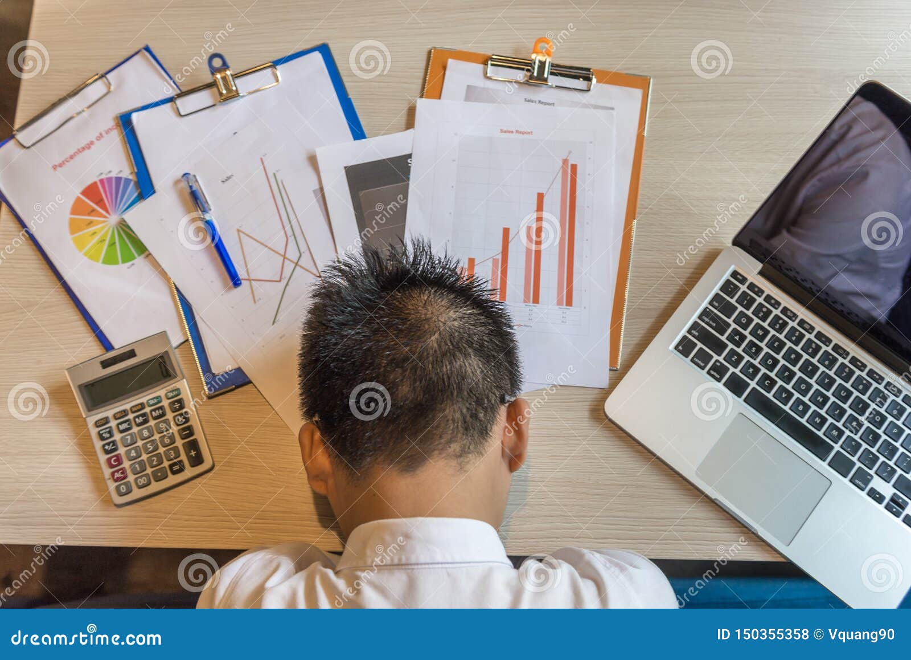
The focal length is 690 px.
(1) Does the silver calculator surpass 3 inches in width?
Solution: Yes.
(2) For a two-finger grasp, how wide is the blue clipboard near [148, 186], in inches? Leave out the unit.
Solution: 10
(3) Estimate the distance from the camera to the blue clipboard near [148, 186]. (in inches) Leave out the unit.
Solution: 28
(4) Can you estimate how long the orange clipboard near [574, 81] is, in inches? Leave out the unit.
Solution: 14
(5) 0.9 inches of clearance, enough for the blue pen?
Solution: Yes.
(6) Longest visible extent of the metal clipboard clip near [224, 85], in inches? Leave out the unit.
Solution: 5
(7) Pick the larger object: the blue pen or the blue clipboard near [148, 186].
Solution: blue clipboard
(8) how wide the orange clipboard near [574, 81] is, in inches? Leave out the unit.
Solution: 9
